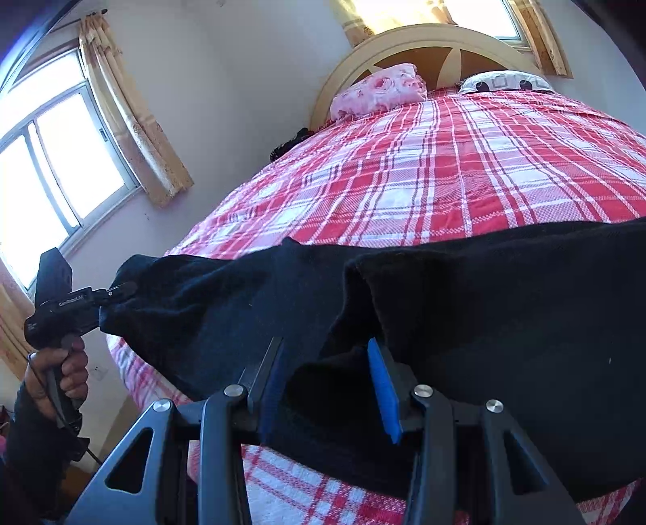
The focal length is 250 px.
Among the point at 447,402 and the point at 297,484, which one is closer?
the point at 447,402

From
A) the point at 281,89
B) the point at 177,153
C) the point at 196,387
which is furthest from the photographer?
the point at 281,89

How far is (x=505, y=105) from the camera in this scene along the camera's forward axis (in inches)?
19.20

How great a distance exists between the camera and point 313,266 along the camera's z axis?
199 millimetres

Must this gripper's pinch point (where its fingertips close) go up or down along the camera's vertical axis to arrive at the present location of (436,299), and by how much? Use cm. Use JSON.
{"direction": "up", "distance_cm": 2.5}

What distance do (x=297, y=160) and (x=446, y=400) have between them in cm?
82.5

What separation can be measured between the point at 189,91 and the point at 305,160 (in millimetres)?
1593

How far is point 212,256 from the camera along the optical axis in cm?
38.0

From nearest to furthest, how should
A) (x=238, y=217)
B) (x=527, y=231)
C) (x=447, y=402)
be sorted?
(x=447, y=402), (x=527, y=231), (x=238, y=217)

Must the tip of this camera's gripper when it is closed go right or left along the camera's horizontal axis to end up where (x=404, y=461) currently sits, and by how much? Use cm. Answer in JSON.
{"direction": "right", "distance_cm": 3.4}

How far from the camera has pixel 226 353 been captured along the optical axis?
0.183m

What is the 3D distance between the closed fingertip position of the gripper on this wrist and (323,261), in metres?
0.085

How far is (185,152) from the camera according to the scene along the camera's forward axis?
133.7 centimetres

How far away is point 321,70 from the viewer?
4.535 feet

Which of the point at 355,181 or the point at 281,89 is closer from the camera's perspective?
the point at 355,181

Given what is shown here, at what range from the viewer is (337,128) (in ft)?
3.431

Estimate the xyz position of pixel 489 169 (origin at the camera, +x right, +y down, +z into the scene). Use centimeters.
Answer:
(20.2, -13.4, 23.6)

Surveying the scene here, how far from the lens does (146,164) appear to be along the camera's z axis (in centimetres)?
105.2

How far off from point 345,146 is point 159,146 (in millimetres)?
1221

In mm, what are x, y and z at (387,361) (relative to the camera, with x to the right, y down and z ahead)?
(25, 34, 94)

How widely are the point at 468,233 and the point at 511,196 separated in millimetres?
66

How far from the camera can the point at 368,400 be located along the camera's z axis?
4.49 inches

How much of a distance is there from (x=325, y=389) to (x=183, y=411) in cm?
7.7

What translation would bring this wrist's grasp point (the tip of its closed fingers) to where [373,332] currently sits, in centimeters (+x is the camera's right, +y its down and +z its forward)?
(2.5, -0.6, 0.4)

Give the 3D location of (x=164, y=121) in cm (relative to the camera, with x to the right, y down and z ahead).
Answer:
(-109.8, -106.3, 116.6)

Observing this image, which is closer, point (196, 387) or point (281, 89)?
point (196, 387)

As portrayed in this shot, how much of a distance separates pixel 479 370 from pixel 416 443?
0.062m
